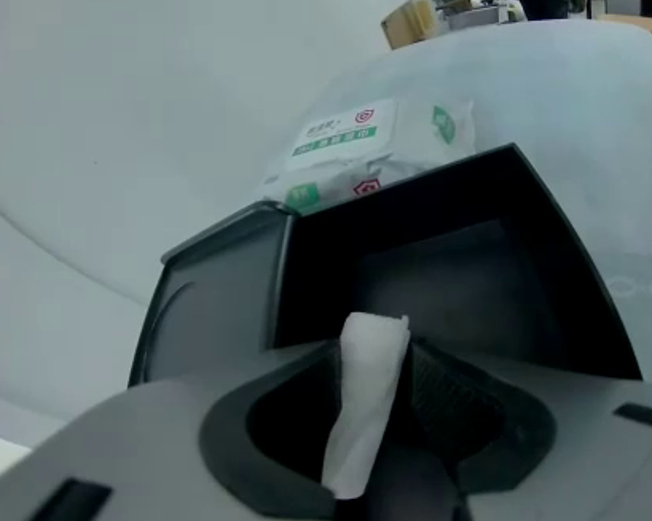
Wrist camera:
1. Could you estimate how far the surface at 155,185 is from the camera?
41.2 cm
2. Straight-line distance, the surface at 445,278 to the surface at 388,53?
49.4 cm
3. Give the depth of the surface at 445,278 relative to the camera.
12.9 cm
4. Report the depth value at the surface at 196,45.
37.4 cm
5. the surface at 182,303 vs the surface at 149,176, which is further away
the surface at 149,176
6. Camera-to-surface at 388,53 range?
36.8 cm
7. What is the distance between the camera and the surface at 571,125?
11.1 cm
8. How far is it from the surface at 182,303 over to the surface at 149,176?
38.4 cm
